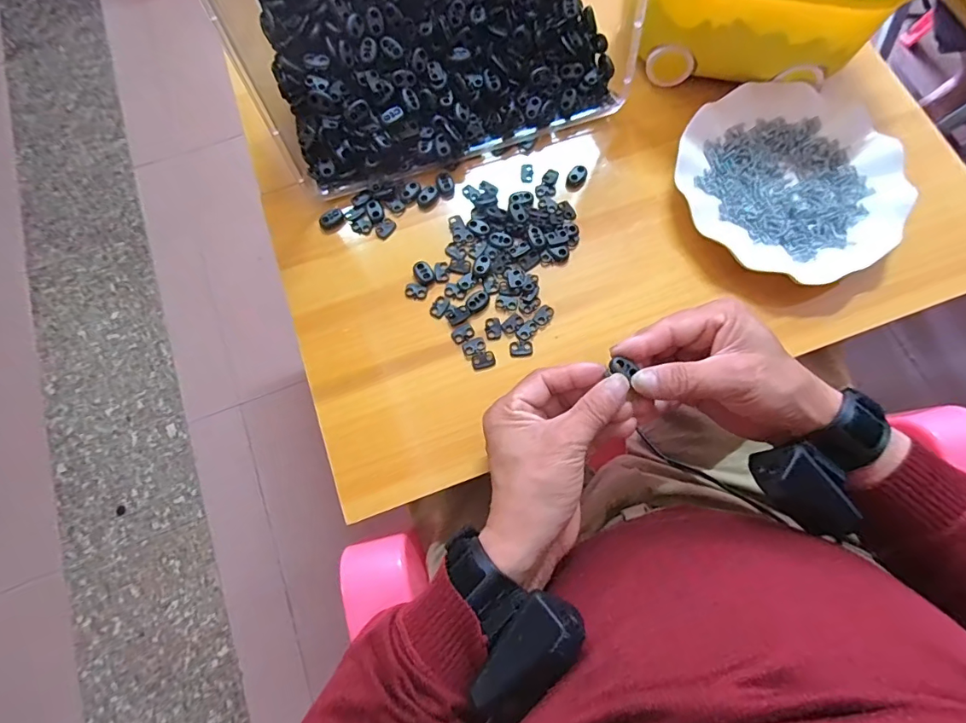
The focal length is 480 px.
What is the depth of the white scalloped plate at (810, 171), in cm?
40.0
